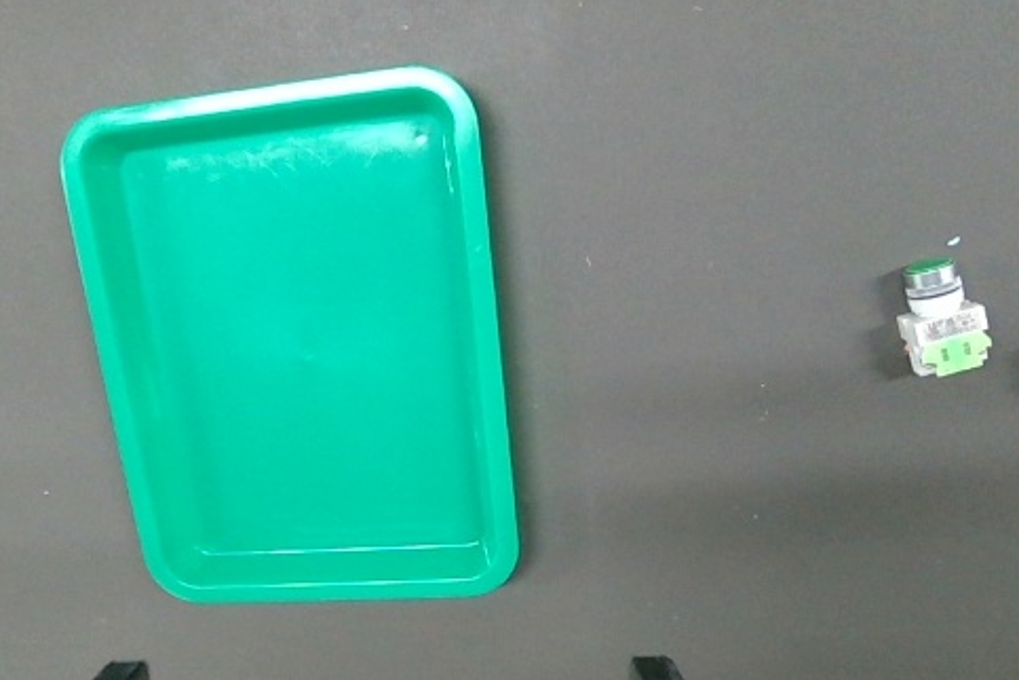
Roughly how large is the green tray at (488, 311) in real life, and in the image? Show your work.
True size ≈ 33.4 cm
Edge pixels: (261, 87), (331, 601)
Apparent size = √((331 − 261)² + (601 − 87)²) = 519 px
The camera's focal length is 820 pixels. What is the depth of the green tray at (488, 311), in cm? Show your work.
Distance = focal length × true size / apparent size = 820 × 33.4 / 519 = 52.8 cm
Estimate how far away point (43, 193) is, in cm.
54.4
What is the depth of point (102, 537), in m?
0.609
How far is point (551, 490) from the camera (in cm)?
54.5
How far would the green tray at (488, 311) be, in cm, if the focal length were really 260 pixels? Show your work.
Distance = focal length × true size / apparent size = 260 × 33.4 / 519 = 16.7 cm
